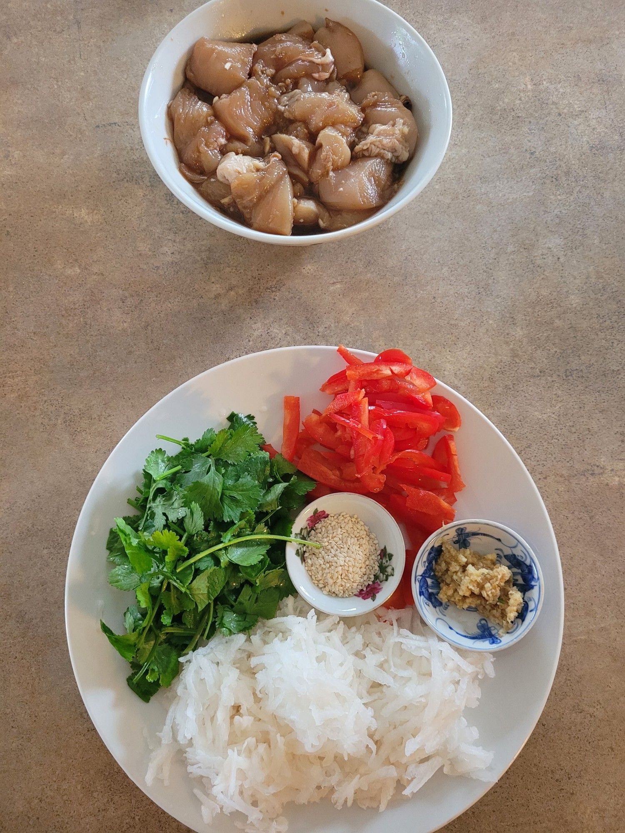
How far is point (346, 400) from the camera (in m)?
0.352
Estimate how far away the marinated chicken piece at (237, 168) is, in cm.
34.0
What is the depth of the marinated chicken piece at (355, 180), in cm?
34.5
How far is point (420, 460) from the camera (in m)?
0.359
